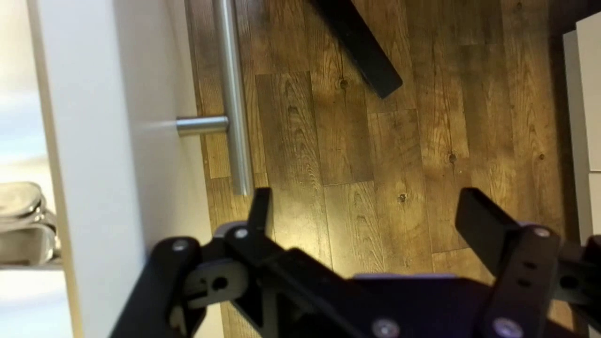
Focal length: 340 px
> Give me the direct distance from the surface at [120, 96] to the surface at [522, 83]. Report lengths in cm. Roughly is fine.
120 centimetres.
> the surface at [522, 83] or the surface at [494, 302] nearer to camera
The surface at [494, 302].
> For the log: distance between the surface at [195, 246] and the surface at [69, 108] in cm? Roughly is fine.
5 centimetres.
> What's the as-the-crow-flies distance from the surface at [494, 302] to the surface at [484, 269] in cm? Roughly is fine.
113 centimetres.
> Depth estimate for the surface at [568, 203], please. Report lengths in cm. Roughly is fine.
108 centimetres.
